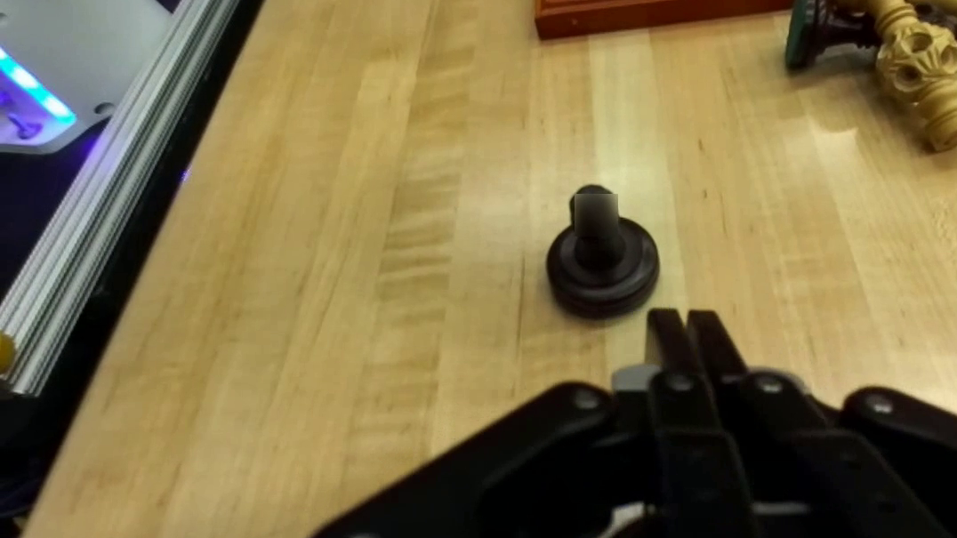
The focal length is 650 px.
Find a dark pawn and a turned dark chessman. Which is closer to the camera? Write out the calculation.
Dark pawn: at (602, 259), depth ≈ 19.9 cm
Turned dark chessman: at (828, 28), depth ≈ 24.1 cm
Comparison: 19.9 < 24.1
Closer: dark pawn
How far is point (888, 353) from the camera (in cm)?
18.7
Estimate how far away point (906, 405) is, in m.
0.118
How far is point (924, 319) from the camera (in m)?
0.191
